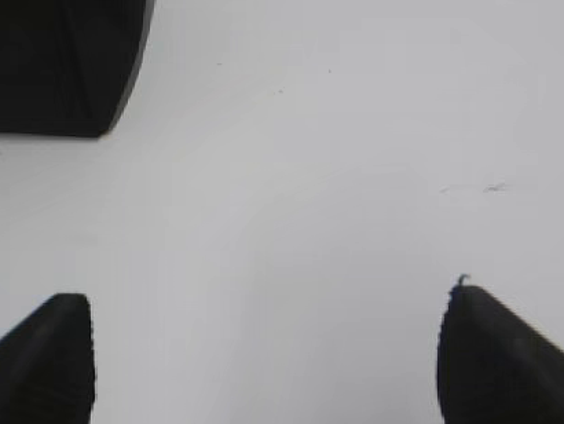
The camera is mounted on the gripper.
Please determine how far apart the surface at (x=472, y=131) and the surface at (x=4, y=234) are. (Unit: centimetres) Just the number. 28.2
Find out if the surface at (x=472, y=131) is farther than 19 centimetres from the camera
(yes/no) Yes
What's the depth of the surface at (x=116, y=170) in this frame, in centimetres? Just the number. 40.2
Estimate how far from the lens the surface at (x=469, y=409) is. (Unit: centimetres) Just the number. 10.8
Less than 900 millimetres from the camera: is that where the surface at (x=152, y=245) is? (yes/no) Yes
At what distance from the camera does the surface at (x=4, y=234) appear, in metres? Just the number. 0.379
